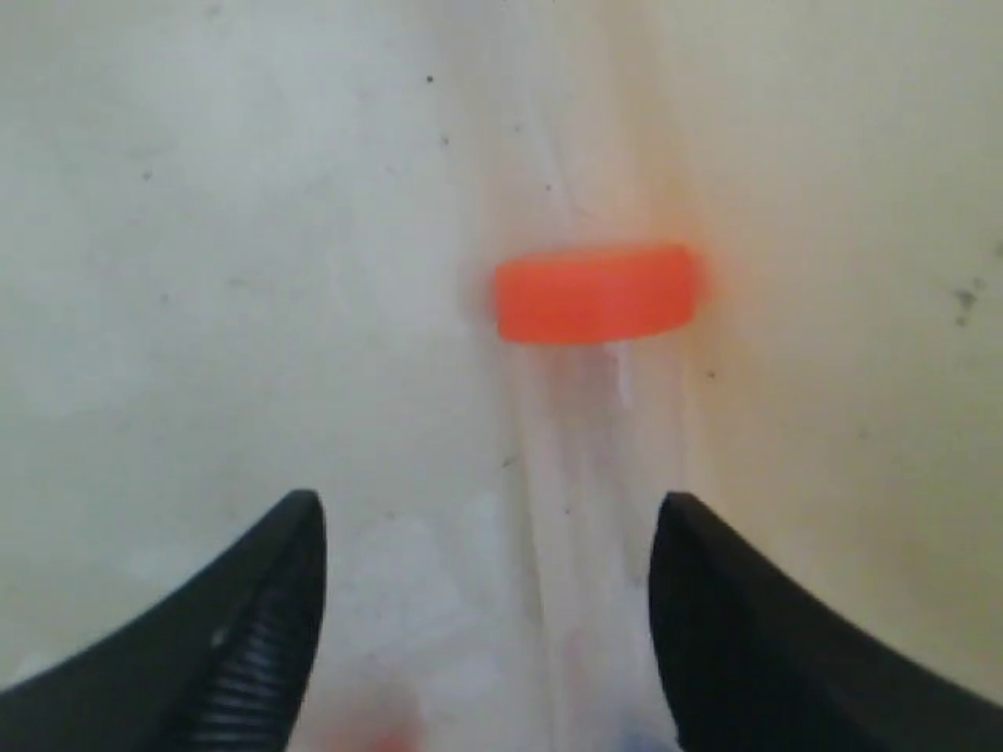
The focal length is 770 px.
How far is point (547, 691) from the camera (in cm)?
16.2
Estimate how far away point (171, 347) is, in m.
0.134
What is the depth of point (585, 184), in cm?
14.8
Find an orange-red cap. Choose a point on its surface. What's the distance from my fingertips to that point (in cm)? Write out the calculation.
Where the fingertips would meet: pixel (495, 546), depth ≈ 12.0 cm
Orange-red cap: pixel (561, 312), depth ≈ 13.5 cm
Forward = object depth - fingertip depth = 13.5 - 12.0 = 1.5 cm
Right of the fingertips ≈ 1.2 cm
Down from the fingertips ≈ -3.7 cm
Straight-line distance = √(forward² + right² + down²) = √(1.5² + 1.2² + (-3.7)²) = 4.2 cm
